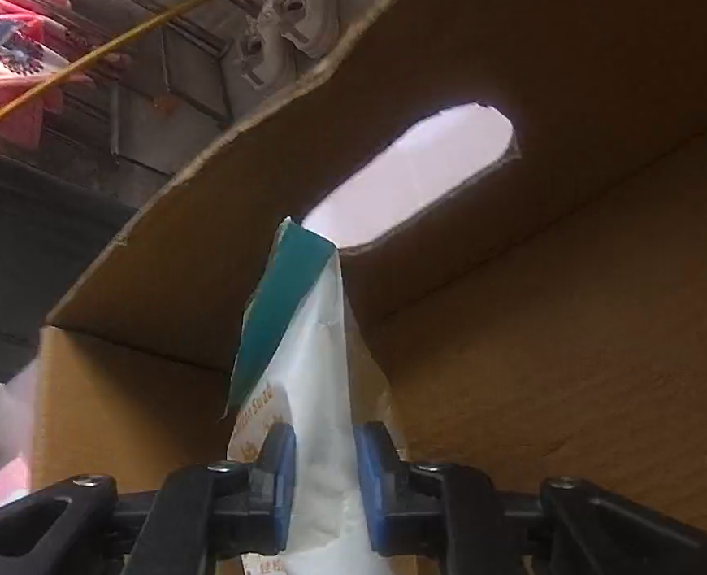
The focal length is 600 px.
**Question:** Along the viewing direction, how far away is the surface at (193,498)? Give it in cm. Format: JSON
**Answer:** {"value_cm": 8.2}

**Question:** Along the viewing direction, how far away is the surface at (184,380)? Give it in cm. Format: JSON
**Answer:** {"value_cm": 24.9}

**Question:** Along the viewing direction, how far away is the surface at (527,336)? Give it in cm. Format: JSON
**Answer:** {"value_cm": 21.3}

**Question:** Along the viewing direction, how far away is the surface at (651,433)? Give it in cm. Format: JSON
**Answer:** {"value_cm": 17.4}

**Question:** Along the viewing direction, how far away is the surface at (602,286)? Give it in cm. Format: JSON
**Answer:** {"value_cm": 19.7}

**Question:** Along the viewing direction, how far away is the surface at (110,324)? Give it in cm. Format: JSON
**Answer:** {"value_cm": 22.5}

